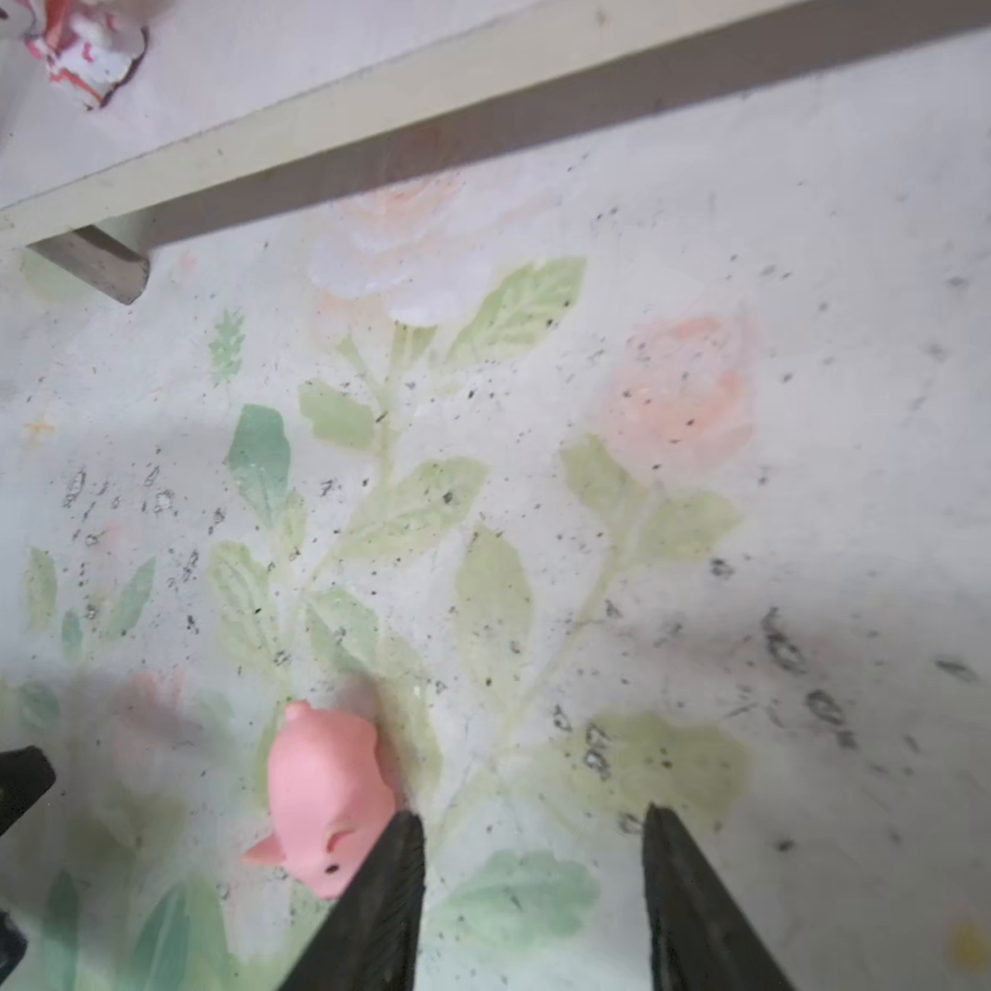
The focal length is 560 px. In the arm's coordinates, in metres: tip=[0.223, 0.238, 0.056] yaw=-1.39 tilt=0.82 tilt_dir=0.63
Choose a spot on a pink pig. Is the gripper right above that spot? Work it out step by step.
Pink pig: at (334, 803)
Where the gripper would land: (611, 788)
Gap right in the image ≈ -0.068 m
Gap up in the image ≈ -0.005 m
Image right, in the arm's axes = (cos(yaw), sin(yaw)) = (cos(-1.39), sin(-1.39)) = (0.180, -0.984)
Image up, in the arm's axes = (-sin(yaw), cos(yaw)) = (0.984, 0.180)
Move = gap right × image right + gap up × image up = -0.068 × (0.180, -0.984) + (-0.005) × (0.984, 0.180) = (-0.017, 0.066) m
Target = tip + move = (0.223, 0.238) + (-0.017, 0.066) = (0.206, 0.304) m
Distance to move = √((-0.017)² + 0.066²) = 0.068 m
Lined up (within 0.02 m)? 0.068 ≥ 0.02, so no
